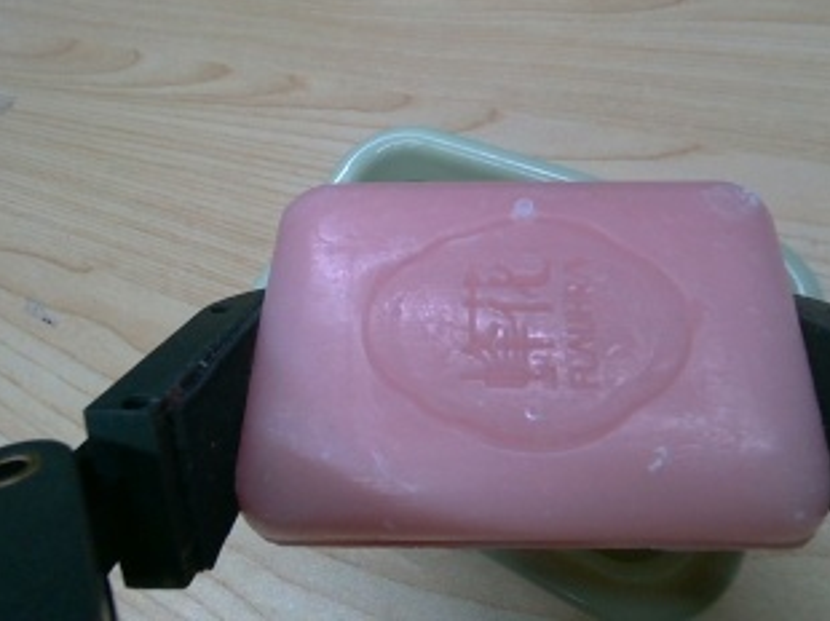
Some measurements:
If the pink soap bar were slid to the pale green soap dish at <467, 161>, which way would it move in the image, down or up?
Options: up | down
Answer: up
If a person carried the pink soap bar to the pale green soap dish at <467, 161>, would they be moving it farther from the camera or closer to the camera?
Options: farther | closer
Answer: farther
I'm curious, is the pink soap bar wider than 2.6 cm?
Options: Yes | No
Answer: Yes
